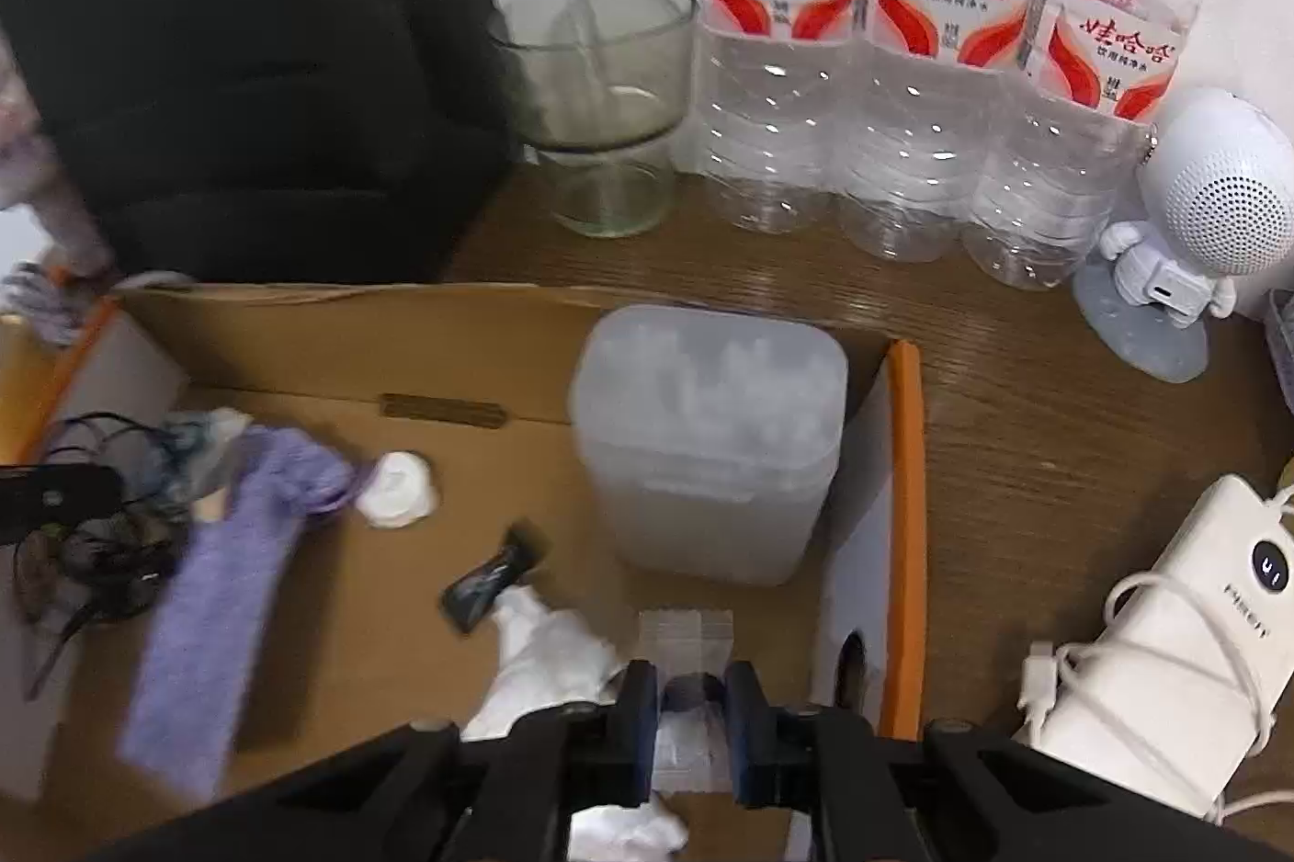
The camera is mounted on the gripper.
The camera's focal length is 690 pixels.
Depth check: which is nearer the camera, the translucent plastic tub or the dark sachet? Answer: The translucent plastic tub
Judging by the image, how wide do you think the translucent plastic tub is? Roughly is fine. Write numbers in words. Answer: Seven centimetres
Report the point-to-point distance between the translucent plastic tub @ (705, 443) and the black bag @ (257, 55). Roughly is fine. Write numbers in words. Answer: Twenty-three centimetres
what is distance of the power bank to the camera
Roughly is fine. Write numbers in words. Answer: Seventeen centimetres
